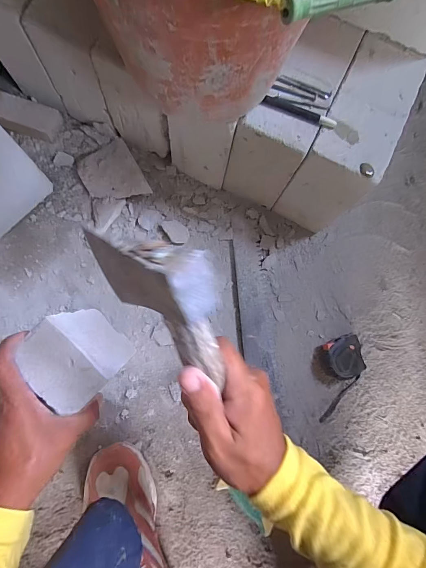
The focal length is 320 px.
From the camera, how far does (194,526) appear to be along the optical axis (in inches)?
20.54

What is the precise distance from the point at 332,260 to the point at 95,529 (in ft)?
1.747

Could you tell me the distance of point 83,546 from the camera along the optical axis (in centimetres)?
29.9

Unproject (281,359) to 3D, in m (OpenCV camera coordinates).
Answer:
(0.121, 0.133, 0.562)

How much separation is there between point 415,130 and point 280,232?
1.260ft

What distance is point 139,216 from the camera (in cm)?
57.5

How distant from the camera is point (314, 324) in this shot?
58.1 centimetres

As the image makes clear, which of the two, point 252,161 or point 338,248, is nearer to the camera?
point 252,161

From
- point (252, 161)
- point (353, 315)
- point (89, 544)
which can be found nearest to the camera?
point (89, 544)

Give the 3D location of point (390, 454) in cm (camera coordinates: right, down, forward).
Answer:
(31.5, 30.2, 56.3)

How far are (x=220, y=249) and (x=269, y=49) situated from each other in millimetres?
332

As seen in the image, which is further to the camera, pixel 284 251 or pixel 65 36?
pixel 284 251

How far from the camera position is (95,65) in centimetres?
43.0

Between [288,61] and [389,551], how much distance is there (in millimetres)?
536

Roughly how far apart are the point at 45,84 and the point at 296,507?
2.218ft

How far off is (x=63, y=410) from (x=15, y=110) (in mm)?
532

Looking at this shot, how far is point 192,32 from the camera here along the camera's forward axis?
0.819 feet

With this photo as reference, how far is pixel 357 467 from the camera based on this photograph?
553 millimetres

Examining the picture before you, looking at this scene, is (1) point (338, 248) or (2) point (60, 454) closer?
(2) point (60, 454)

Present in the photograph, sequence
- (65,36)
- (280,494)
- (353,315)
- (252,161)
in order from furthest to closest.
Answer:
(353,315) → (252,161) → (65,36) → (280,494)

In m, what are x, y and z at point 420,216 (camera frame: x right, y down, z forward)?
(0.418, -0.136, 0.637)

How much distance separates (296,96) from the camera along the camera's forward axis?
0.418 m

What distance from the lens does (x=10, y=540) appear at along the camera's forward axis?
0.917 feet
